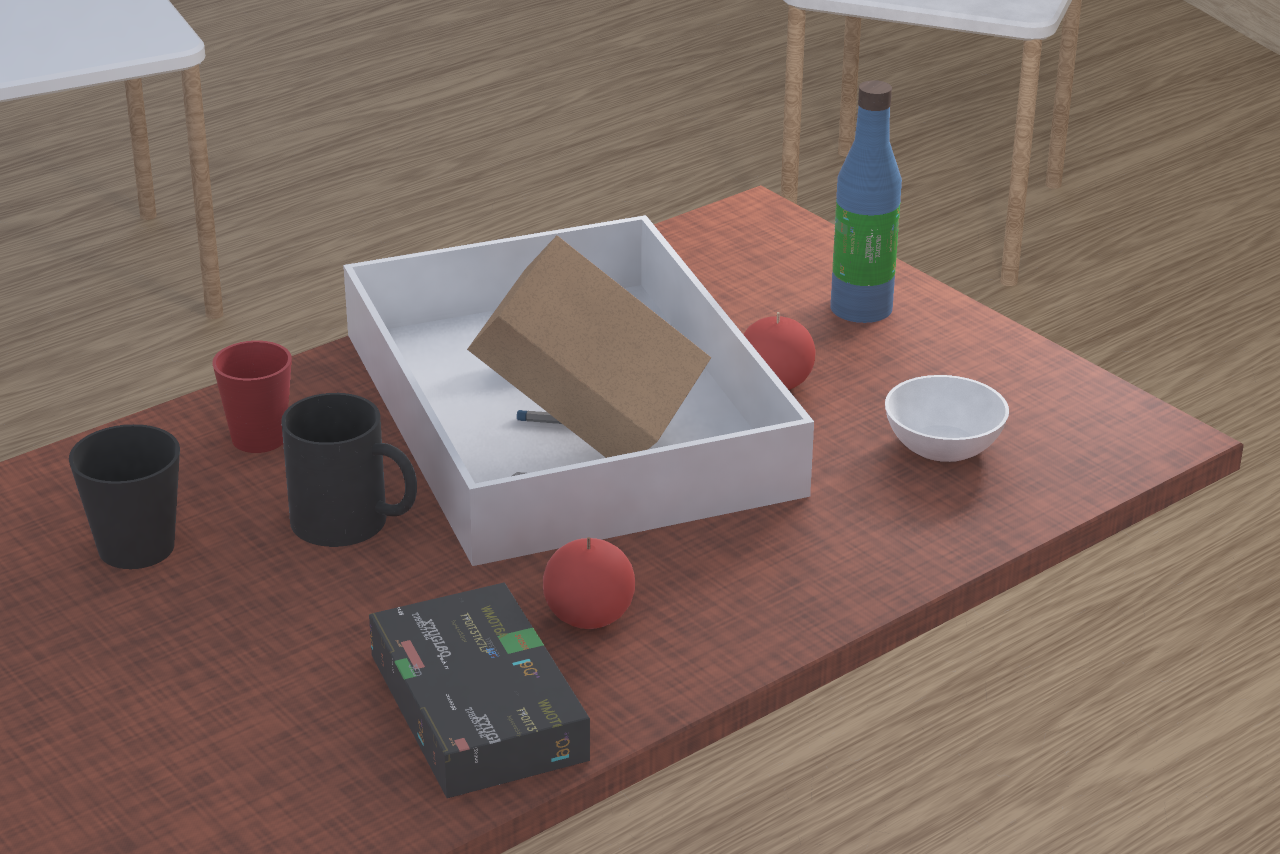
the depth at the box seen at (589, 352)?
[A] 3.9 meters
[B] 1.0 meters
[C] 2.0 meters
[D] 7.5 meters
[C] 2.0 meters

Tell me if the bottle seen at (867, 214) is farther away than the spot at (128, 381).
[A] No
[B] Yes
[A] No

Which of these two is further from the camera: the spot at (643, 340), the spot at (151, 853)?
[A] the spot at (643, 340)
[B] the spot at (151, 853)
[A] the spot at (643, 340)

